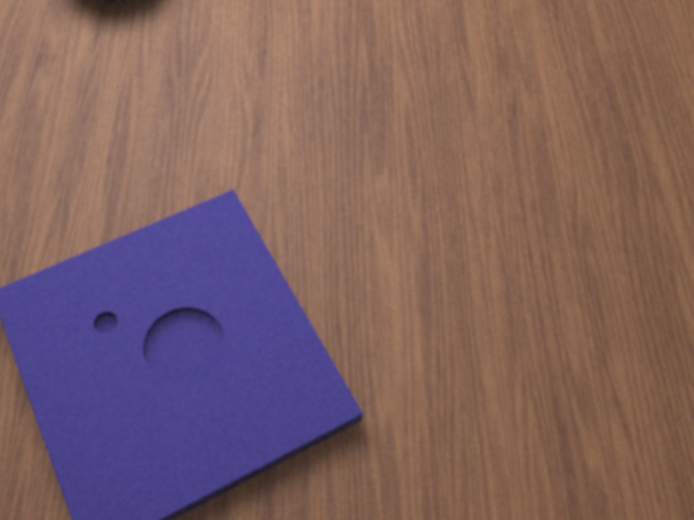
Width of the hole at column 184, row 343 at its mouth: 4 centimetres
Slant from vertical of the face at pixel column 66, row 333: 90°
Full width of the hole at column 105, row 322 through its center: 1 centimetre
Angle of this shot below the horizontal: 61°
